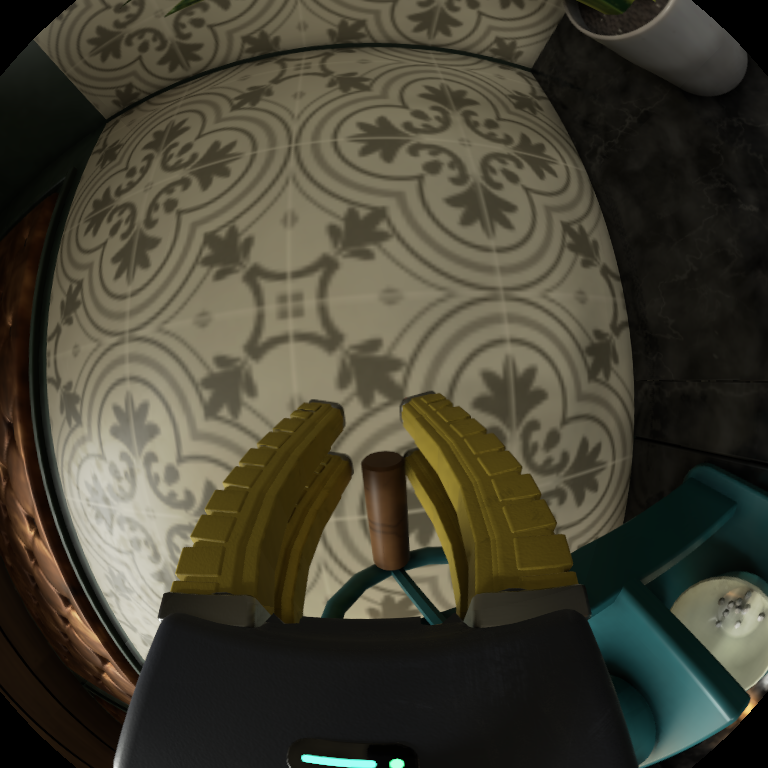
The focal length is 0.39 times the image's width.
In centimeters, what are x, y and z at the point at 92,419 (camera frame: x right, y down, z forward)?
(-35.5, 4.3, 23.4)

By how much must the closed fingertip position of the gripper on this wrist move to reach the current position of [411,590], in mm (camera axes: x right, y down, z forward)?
(19, 83, -11)

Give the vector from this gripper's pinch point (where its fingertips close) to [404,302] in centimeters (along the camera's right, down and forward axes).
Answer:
(2.3, -10.2, 11.6)

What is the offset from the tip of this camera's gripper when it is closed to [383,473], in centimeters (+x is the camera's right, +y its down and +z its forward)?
(0.4, 1.3, -1.1)

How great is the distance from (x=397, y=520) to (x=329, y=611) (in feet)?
0.201

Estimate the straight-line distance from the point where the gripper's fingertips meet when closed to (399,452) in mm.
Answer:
124

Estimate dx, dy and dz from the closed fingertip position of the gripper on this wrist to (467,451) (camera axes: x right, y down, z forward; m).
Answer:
(0.032, -0.006, -0.050)

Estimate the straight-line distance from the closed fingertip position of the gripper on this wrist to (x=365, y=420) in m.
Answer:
0.116

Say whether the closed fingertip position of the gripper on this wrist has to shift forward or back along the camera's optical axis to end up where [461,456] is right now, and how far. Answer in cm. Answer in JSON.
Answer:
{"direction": "back", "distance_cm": 5.1}

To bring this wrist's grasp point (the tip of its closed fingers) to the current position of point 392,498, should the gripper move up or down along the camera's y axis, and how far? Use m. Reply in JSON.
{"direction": "down", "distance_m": 0.028}

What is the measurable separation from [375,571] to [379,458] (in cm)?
7.1

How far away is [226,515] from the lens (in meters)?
0.072

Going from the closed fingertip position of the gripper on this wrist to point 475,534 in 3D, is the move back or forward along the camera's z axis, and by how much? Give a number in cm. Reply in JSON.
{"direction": "back", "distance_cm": 8.0}

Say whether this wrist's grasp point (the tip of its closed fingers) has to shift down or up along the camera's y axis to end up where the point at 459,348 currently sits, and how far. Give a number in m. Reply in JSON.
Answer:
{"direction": "up", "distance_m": 0.061}

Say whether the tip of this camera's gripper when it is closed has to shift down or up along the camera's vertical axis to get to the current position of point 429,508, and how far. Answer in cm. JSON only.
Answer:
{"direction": "down", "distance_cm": 2.5}

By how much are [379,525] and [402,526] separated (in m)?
0.012

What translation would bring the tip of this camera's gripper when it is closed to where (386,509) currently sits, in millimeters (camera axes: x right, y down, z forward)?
(6, 34, -7)

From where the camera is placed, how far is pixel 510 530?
0.062 meters

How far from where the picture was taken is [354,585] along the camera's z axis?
0.137 metres

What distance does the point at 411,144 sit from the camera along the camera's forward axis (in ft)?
0.849
